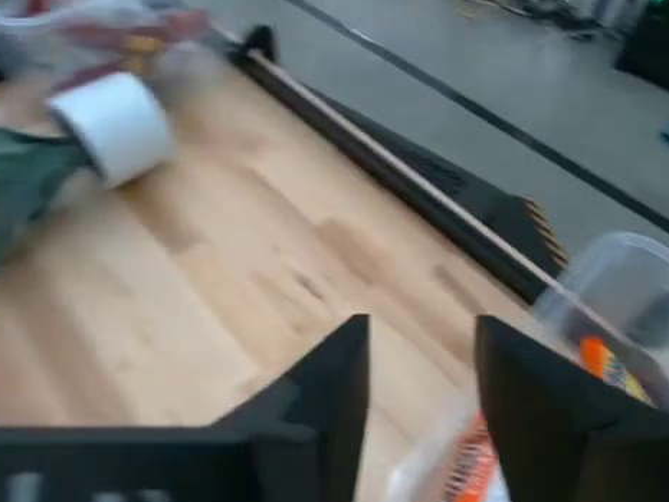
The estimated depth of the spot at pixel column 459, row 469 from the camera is 31.1 cm.
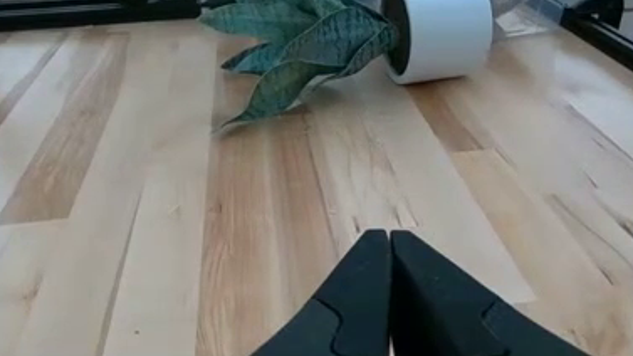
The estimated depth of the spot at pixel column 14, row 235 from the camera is 35.3 cm.
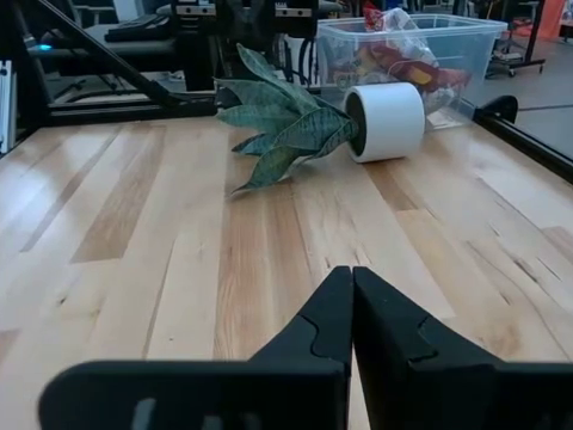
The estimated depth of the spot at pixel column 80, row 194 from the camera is 48.2 cm.
